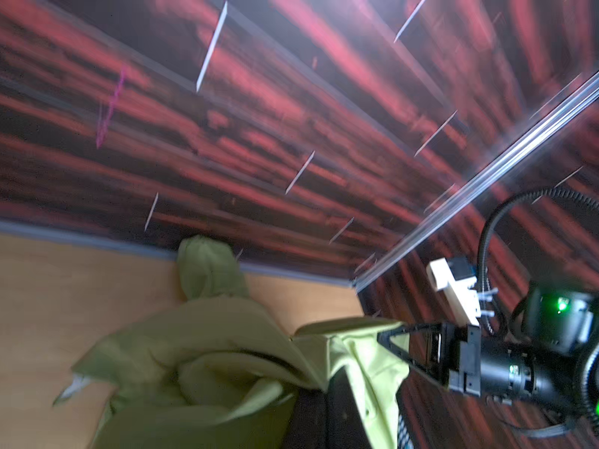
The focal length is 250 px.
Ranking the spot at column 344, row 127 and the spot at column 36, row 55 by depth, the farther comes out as the spot at column 344, row 127.
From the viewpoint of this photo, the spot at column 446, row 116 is 0.522 metres away.
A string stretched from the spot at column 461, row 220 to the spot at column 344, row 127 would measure 0.503 metres.
